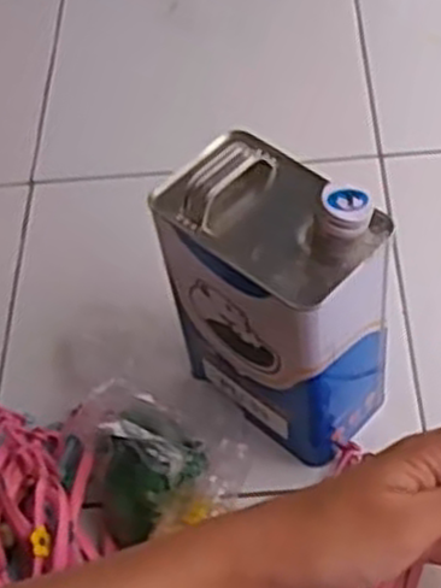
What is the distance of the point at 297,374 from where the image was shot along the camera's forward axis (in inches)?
26.58

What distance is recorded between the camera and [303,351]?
25.27 inches

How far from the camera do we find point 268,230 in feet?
2.212

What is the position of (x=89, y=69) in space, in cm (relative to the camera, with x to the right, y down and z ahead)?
(-16.7, -29.0, 116.7)

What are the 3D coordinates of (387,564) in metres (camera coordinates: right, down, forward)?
(0.059, 0.096, 0.314)

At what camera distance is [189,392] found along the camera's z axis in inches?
31.44

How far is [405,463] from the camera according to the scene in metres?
0.328

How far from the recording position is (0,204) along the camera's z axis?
1.045 metres

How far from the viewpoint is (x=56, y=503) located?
2.383 feet

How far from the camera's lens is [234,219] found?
67.0cm

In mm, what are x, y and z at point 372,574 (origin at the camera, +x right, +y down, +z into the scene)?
(54, 99, 313)

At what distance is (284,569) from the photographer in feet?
1.025
